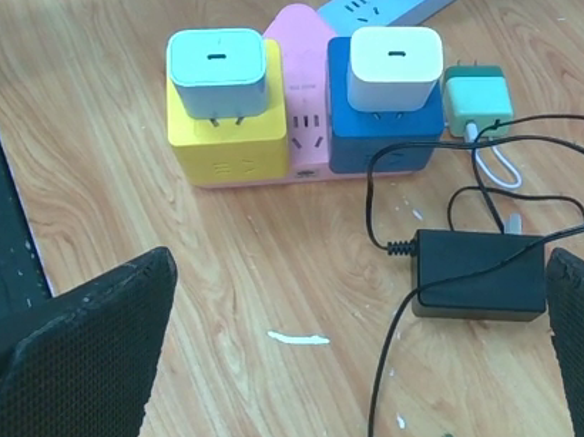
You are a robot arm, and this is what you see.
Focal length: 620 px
### To slide the plug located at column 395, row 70 toward the centre of the photo, which side of it should I push, right or left? Return JSON.
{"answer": "right"}

### Sweeping your eyes left to right across the picture, which one do you see second, the yellow cube located at column 231, row 150 or the plug? Return JSON.
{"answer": "the plug"}

### The arm nudges the blue cube located at column 365, row 134 directly toward the yellow cube located at column 231, row 150. In which image direction does the blue cube located at column 365, row 134 move, left or right? Return JSON.
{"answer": "left"}

